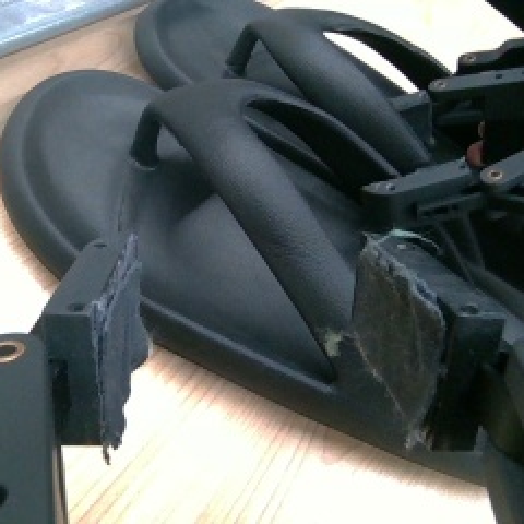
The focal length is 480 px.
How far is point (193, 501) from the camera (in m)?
0.167
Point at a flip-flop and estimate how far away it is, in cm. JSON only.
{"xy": [127, 158], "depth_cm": 20.8}
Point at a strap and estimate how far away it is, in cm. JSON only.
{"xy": [324, 73], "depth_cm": 21.5}
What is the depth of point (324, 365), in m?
0.178
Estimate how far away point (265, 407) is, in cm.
19.2
